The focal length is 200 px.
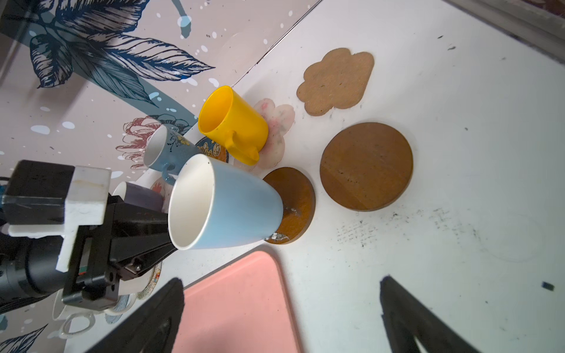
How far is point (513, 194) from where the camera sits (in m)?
0.17

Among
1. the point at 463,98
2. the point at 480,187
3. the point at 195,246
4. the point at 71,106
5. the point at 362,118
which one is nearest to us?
the point at 195,246

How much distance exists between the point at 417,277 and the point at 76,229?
291 millimetres

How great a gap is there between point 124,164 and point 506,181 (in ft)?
2.84

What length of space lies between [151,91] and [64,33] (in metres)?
0.16

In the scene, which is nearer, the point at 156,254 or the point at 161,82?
the point at 156,254

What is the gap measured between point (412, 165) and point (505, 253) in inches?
3.85

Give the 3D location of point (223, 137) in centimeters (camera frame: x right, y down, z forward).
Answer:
(-8.8, -5.2, 30.4)

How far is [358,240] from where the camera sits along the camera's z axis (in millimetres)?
231

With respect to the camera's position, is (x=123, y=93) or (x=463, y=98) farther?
(x=123, y=93)

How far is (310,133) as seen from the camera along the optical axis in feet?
1.05

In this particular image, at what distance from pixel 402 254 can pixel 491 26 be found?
0.864ft

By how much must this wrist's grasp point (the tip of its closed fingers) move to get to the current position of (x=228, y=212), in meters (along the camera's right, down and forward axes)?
(-0.046, -0.020, 0.076)

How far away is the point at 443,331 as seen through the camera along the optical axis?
0.06 meters

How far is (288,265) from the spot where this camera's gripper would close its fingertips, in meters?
0.18

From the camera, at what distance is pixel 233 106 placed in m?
0.29

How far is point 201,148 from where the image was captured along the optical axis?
492mm

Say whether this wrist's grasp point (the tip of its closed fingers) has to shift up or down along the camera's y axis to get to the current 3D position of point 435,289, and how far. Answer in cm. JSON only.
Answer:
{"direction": "down", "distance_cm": 4.9}

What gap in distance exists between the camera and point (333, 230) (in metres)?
0.25

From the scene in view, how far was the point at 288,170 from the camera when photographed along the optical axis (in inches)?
12.08

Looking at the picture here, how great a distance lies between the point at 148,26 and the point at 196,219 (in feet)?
1.42

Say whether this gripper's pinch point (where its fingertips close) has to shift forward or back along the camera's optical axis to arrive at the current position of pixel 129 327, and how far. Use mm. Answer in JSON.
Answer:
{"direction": "back", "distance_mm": 30}

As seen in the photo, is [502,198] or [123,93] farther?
[123,93]

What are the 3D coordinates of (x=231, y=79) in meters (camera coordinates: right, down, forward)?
(-0.132, -0.238, 0.535)

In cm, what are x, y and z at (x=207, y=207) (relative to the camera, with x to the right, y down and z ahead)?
(-8.5, 3.5, 23.0)

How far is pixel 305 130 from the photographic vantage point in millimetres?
328

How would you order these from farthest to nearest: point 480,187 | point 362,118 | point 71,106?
point 71,106
point 362,118
point 480,187
